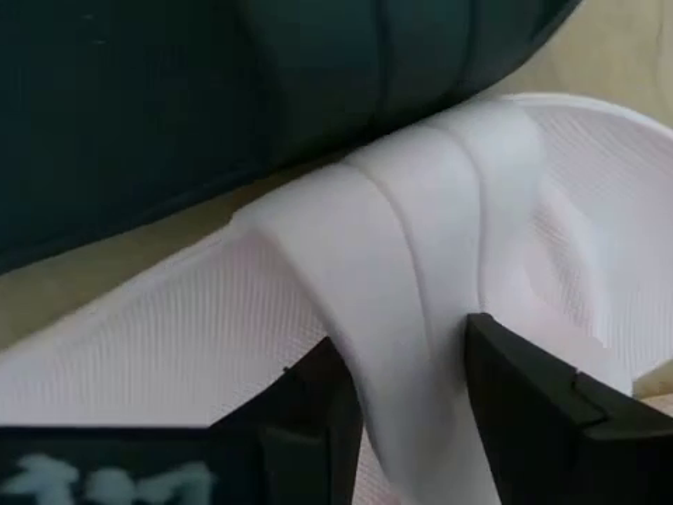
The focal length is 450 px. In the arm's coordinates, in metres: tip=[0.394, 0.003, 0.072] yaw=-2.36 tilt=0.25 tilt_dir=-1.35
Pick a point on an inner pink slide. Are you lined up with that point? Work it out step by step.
Inner pink slide: pixel (508, 267)
Going straight down, the gripper lands at: (412, 332)
Gap right in the image ≈ 0.027 m
Gap up in the image ≈ 0.014 m
Image right, in the arm's axes = (cos(yaw), sin(yaw)) = (cos(-2.36), sin(-2.36)) = (-0.710, -0.704)
Image up, in the arm's axes = (-sin(yaw), cos(yaw)) = (0.704, -0.710)
Move = gap right × image right + gap up × image up = 0.027 × (-0.710, -0.704) + 0.014 × (0.704, -0.710) = (-0.009, -0.029) m
Goal = tip + move = (0.394, 0.003) + (-0.009, -0.029) = (0.385, -0.026) m
Distance to move = √((-0.009)² + (-0.029)²) = 0.030 m
Lined up (within 0.02 m)? 0.030 ≥ 0.02, so no
